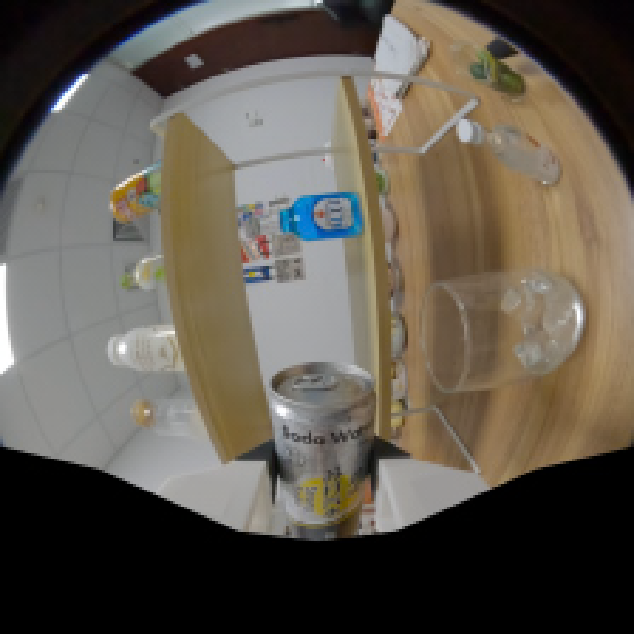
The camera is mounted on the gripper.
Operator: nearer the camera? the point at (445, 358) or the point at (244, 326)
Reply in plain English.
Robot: Of the point at (445, 358) and the point at (244, 326), nearest the camera position is the point at (445, 358).
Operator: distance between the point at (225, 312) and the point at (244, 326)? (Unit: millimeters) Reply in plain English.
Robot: Measured point to point, the point at (225, 312) and the point at (244, 326) are 72 mm apart.
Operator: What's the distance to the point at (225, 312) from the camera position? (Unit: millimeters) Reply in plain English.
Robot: By my estimate, the point at (225, 312) is 286 mm from the camera.
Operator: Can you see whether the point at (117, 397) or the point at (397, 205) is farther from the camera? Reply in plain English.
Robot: In terms of distance to the camera, between the point at (117, 397) and the point at (397, 205) the larger belongs to the point at (117, 397).
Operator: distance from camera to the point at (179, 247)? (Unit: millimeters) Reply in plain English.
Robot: The depth of the point at (179, 247) is 189 mm.
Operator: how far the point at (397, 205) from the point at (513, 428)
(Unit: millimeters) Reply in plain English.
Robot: As the crow flies, the point at (397, 205) to the point at (513, 428) is 520 mm.
